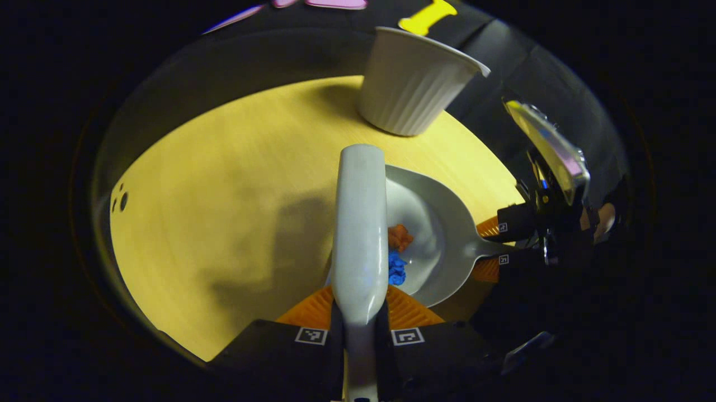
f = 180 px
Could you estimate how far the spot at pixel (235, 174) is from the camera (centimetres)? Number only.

28.0

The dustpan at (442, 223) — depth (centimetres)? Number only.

25.3

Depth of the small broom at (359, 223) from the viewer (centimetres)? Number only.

11.6

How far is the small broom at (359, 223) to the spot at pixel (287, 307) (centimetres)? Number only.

20.6

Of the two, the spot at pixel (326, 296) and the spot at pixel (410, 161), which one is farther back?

spot at pixel (410, 161)

